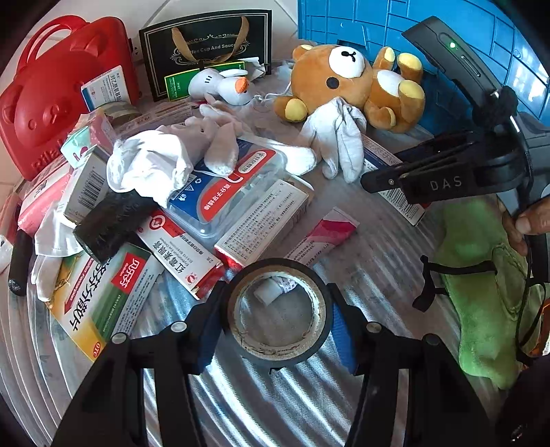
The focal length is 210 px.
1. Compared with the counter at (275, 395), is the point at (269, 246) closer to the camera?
no
